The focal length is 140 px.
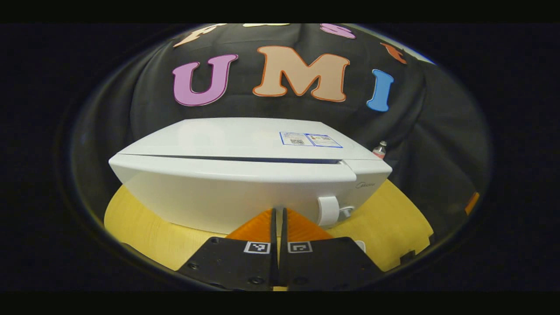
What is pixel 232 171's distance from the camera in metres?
0.114

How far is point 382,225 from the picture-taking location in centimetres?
25.5

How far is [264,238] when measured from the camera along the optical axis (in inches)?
3.34

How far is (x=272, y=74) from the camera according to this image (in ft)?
1.256

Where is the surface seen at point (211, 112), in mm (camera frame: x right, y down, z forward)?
(-267, -209, 474)

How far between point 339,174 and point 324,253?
0.282 feet

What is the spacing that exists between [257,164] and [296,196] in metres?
0.051

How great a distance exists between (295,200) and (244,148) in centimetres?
8.3

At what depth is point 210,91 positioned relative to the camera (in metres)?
0.427

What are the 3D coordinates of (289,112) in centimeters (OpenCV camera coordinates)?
(3.6, -18.2, 45.2)

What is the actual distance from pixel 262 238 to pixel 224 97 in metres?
0.519

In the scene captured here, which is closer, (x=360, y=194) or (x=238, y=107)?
(x=360, y=194)

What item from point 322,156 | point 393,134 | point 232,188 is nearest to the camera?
point 232,188

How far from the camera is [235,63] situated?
36.9 cm

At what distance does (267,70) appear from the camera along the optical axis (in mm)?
378

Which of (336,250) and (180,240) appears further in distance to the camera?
(180,240)

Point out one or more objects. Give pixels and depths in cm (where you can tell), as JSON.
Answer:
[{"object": "worktop", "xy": [144, 227]}, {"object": "microwave oven", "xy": [245, 175], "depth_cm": 11.2}]

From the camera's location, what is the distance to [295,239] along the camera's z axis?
0.085 metres
